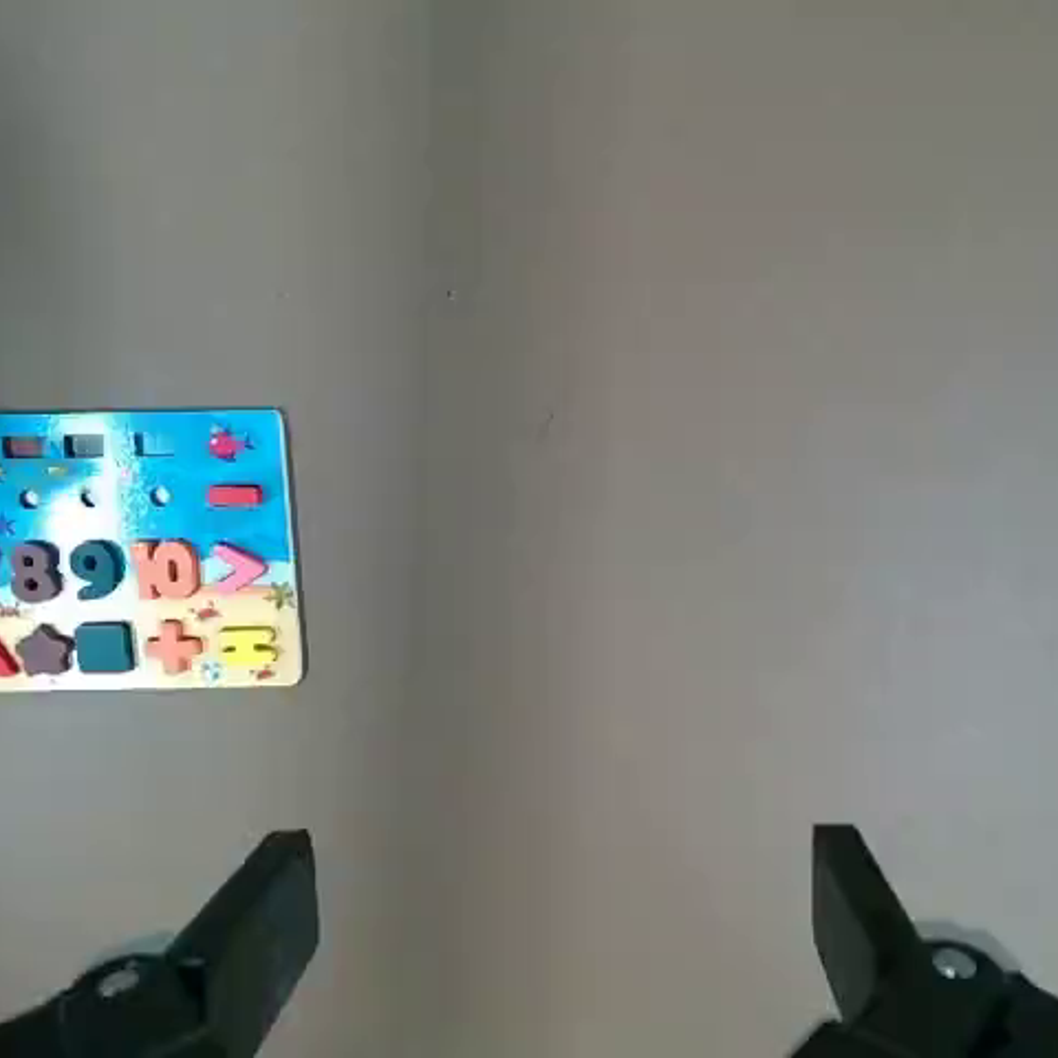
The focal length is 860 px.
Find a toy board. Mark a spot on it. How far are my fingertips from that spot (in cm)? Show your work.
Where the fingertips would meet: at (571, 831), depth ~ 15.6 cm
Toy board: at (98, 549), depth ~ 53.9 cm
Forward = object depth - fingertip depth = 53.9 - 15.6 = 38.3 cm
Right of the fingertips ~ -32.2 cm
Down from the fingertips ~ -4.4 cm
Straight-line distance = sqrt(forward**2 + right**2 + down**2) = sqrt(38.3**2 + (-32.2)**2 + (-4.4)**2) = 50.2 cm
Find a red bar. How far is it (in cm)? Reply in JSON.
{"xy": [221, 494], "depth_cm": 53.6}
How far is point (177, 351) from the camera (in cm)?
52.6
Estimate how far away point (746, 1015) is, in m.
0.592
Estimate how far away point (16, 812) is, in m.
0.575
